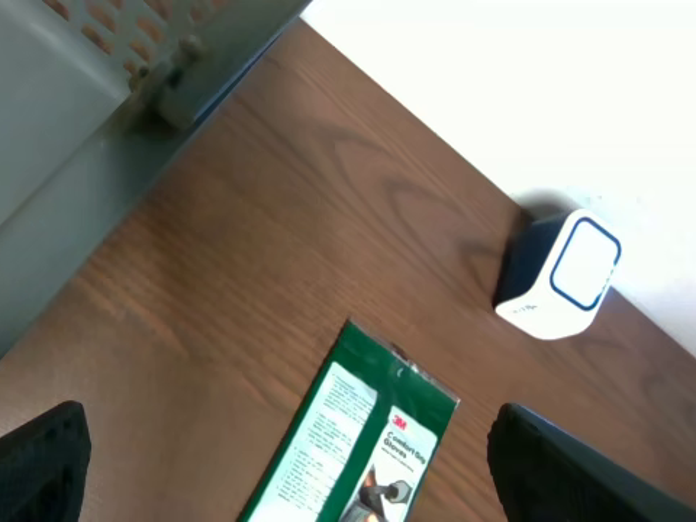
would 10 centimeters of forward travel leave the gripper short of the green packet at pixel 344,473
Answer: yes
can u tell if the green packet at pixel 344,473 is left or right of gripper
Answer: right
